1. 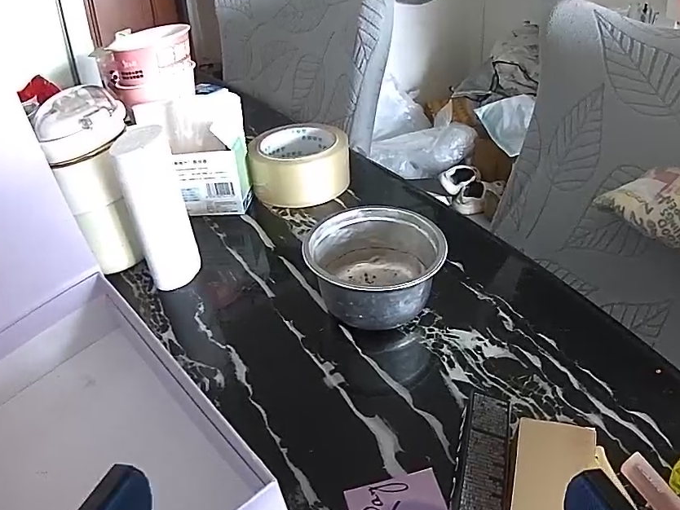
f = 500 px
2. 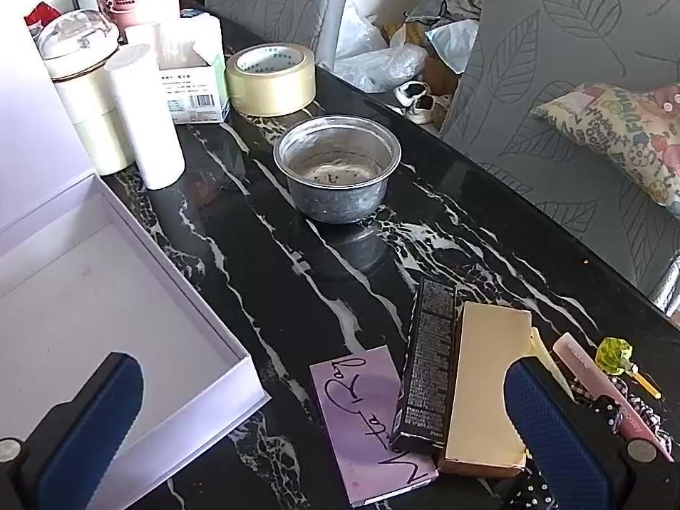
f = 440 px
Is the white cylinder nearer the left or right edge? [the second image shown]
left
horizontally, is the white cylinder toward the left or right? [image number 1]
left
